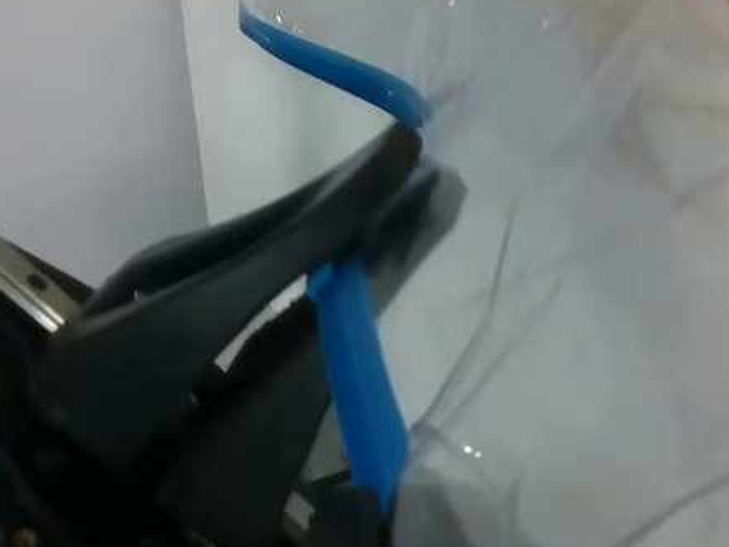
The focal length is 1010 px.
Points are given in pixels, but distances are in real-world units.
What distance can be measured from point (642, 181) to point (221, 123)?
0.46 meters

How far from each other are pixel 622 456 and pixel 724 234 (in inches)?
3.40

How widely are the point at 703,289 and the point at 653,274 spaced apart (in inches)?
0.75

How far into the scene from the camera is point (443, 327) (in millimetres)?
401

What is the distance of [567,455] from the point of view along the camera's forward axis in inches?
13.69

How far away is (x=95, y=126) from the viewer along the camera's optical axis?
812mm

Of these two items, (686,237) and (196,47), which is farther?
(196,47)

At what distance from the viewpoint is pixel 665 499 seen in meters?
0.33

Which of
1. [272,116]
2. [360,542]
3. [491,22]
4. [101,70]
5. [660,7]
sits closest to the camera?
[360,542]

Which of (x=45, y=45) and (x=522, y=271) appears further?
(x=45, y=45)

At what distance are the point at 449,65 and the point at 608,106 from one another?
0.09 m

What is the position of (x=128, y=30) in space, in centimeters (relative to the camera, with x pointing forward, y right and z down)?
(78.3, -18.1, -18.6)

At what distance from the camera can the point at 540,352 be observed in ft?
1.17

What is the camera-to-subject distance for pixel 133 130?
2.713 feet

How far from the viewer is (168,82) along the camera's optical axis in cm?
81.7

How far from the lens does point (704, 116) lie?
289 mm

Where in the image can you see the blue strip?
[360,352]

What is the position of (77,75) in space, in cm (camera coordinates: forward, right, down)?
(78.5, -22.2, -15.3)
